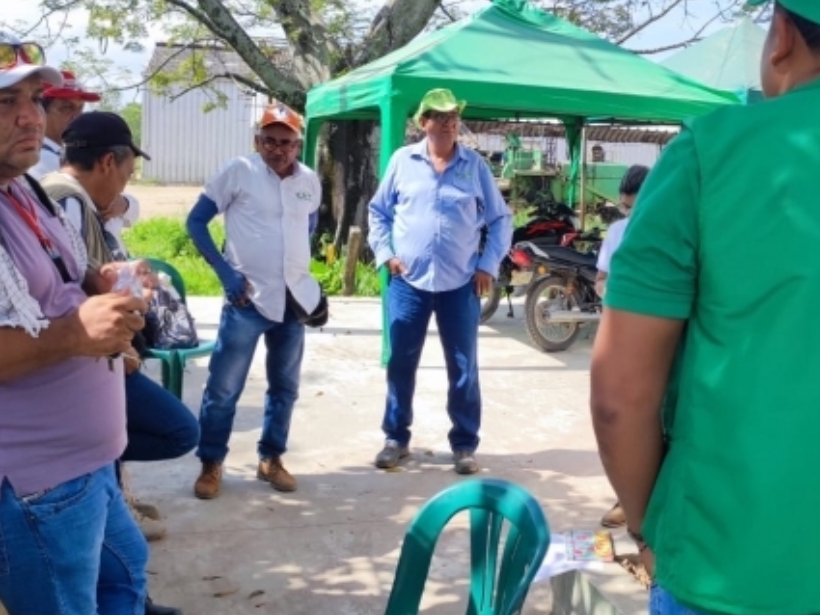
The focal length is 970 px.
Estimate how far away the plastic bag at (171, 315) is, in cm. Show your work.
Edges: (163, 272), (163, 349)
Actual size ≈ 29.2 cm
Size in the image = 349 - 272 = 77 px
Depth = focal length · actual size / size in the image = 970 · 29.2 / 77 = 367.8 cm
